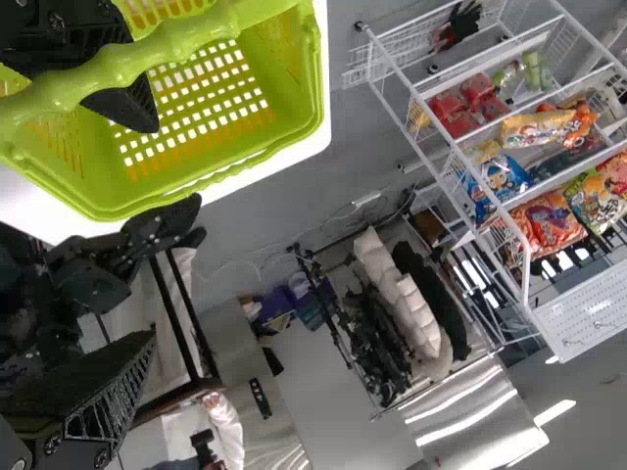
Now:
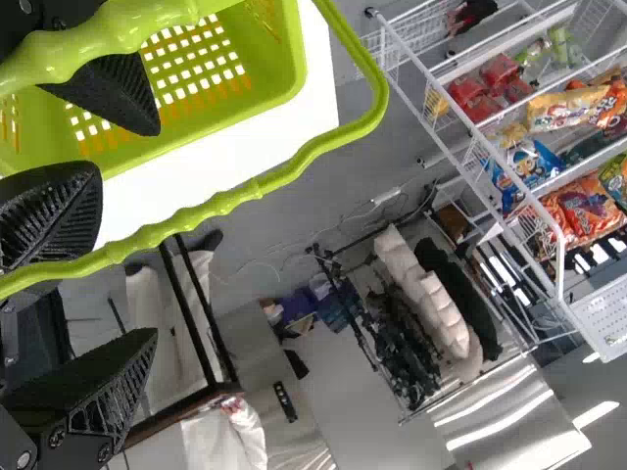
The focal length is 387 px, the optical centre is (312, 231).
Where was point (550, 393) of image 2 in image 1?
[514, 392]
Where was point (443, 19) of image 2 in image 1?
[428, 36]
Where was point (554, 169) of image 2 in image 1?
[524, 184]
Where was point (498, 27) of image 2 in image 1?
[478, 47]
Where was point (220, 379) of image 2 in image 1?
[201, 375]
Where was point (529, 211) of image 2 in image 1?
[500, 223]
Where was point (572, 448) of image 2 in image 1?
[532, 444]
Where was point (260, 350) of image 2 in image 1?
[237, 346]
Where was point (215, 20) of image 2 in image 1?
[238, 57]
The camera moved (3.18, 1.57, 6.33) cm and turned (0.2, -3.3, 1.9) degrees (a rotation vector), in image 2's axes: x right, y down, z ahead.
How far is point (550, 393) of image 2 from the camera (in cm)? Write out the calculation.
Match in image 1: (514, 392)
Lens distortion: small
Corrected for the turn = (514, 392) rotated by (-0.2, 3.3, -1.9) degrees = (549, 392)
Parallax in x = 549 − 550 = -1 px, too small to triangulate
Estimated depth ≈ 314.0 cm
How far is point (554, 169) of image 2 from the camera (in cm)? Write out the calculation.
Match in image 1: (524, 184)
Lens distortion: small
Corrected for the turn = (524, 184) rotated by (-0.2, 3.3, -1.9) degrees = (552, 176)
Parallax in y = 176 − 169 = 7 px, too small to triangulate
Estimated depth ≈ 133.0 cm
